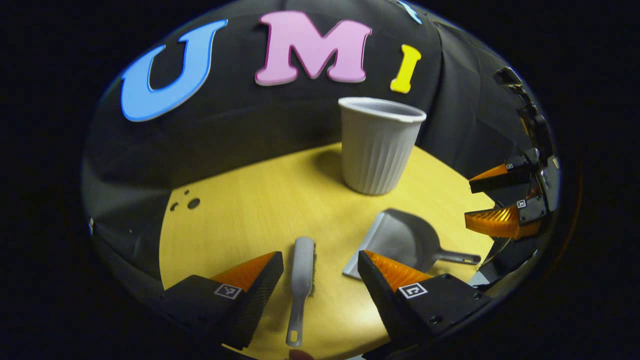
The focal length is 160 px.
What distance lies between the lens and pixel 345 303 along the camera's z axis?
0.199m

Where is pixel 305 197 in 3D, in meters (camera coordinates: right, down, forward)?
(-0.036, 0.041, 0.408)

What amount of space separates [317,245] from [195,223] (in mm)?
325

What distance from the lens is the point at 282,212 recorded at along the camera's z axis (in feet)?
1.206

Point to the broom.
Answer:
(301, 279)

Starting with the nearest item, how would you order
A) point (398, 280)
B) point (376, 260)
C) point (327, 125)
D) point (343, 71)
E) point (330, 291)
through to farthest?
point (398, 280), point (376, 260), point (330, 291), point (343, 71), point (327, 125)

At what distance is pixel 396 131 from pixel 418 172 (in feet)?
1.070

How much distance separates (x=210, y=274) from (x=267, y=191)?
287 millimetres

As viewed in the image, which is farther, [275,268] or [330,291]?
[330,291]

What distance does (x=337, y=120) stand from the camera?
1.533 ft

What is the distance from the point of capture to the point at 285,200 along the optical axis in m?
0.399

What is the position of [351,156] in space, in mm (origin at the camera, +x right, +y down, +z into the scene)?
(74, -69, 354)

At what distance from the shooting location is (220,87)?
0.805ft

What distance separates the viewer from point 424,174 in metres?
0.482

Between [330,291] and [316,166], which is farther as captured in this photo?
[316,166]

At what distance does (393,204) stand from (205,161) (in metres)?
0.535

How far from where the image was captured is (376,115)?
0.238 meters

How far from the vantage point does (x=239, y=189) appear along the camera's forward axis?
0.425m
